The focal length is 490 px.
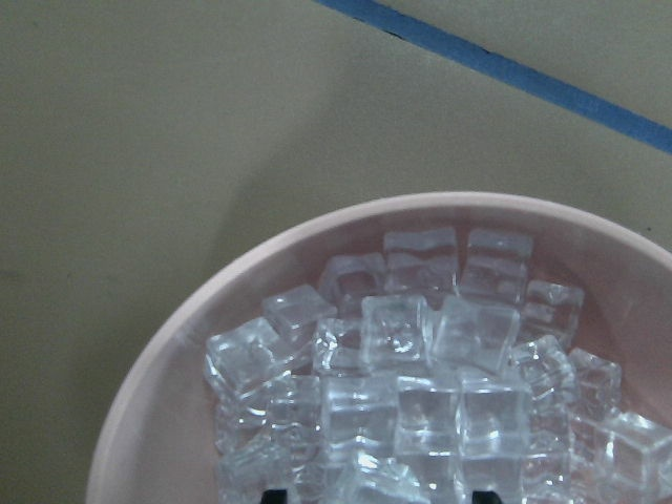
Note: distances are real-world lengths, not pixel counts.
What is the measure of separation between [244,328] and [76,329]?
0.344 feet

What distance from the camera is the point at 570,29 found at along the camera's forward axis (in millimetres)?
211

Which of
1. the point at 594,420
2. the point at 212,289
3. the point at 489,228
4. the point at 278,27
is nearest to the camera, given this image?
the point at 212,289

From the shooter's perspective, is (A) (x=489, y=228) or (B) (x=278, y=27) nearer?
(A) (x=489, y=228)

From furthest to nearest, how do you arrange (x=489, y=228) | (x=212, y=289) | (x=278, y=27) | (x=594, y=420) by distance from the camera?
(x=278, y=27)
(x=594, y=420)
(x=489, y=228)
(x=212, y=289)

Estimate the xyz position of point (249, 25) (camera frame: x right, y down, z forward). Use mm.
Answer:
(-39, -99, 213)

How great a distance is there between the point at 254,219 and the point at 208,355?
0.241ft

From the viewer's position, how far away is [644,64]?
0.695ft

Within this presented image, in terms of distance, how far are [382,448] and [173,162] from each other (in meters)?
0.150

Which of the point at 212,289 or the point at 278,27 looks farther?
the point at 278,27

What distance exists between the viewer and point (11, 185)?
0.222 meters

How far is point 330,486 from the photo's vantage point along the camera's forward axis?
0.171 m

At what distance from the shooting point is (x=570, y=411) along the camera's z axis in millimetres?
180

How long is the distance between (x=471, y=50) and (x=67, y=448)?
0.265 metres

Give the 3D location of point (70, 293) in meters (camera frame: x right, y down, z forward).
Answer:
(-0.125, 0.020, 0.227)

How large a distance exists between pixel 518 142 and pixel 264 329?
0.451 feet

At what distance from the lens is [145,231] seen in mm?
223

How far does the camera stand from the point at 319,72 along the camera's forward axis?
0.214 meters

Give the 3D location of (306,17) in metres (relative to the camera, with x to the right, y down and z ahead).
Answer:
(-0.014, -0.102, 0.212)

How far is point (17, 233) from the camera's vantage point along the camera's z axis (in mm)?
225

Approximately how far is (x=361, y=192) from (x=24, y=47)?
164 mm

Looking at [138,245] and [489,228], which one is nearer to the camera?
[489,228]

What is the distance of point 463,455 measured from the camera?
0.555 ft
